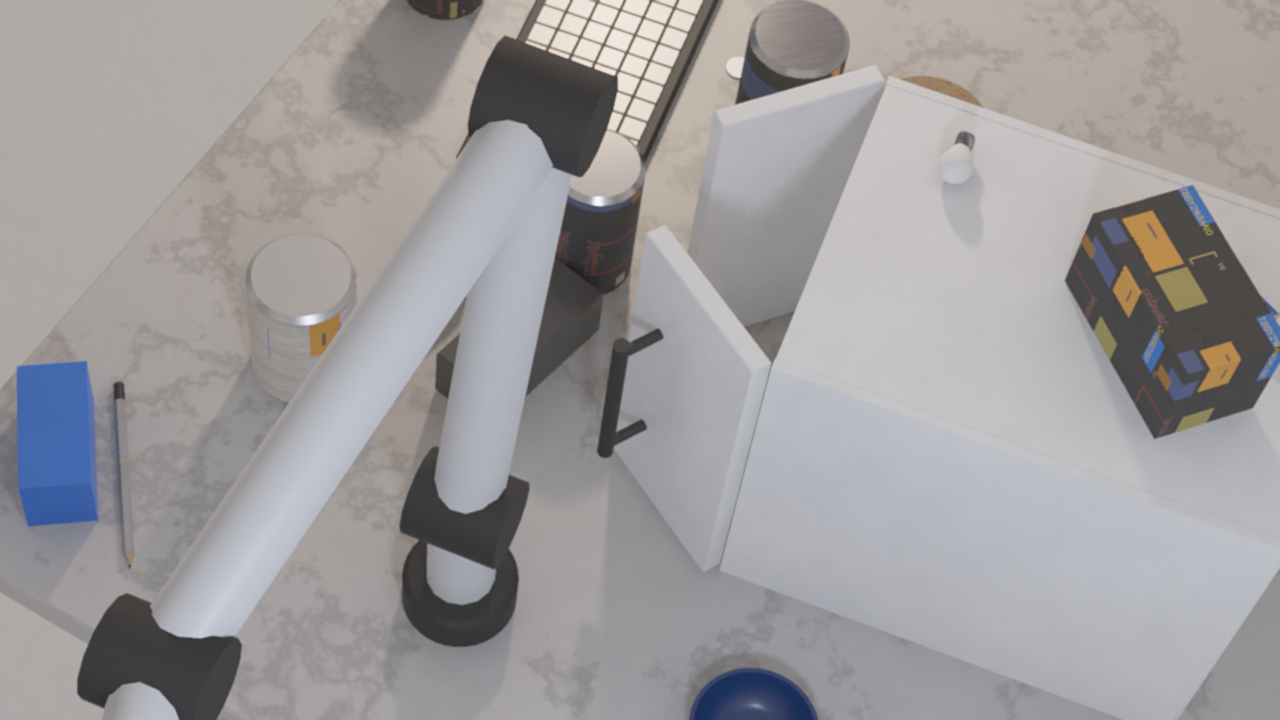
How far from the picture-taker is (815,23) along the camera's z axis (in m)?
1.795

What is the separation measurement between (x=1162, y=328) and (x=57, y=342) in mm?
774

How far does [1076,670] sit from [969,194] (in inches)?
12.84

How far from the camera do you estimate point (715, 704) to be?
5.266 feet

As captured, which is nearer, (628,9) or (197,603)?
(197,603)

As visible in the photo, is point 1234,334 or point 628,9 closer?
point 1234,334

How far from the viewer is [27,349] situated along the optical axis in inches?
98.92

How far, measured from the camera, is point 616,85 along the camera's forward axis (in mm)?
1319

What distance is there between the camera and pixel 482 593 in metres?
1.602

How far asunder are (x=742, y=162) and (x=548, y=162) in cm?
30.9

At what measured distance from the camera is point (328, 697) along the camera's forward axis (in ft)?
5.238

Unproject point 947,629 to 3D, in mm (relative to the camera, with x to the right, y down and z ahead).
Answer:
(204, 178, 1627)

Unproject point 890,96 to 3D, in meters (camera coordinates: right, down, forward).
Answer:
(0.160, -0.168, 1.570)

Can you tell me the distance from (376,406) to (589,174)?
0.454 metres

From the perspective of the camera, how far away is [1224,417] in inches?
57.58

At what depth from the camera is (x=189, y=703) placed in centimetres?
122.8

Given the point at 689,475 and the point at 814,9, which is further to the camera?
the point at 814,9

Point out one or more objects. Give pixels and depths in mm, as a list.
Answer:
- box (1174, 311): 1411 mm
- pencil (124, 472): 1663 mm
